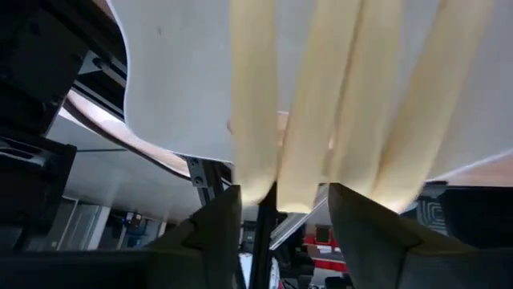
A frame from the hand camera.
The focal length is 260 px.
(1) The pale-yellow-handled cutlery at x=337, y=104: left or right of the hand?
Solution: right
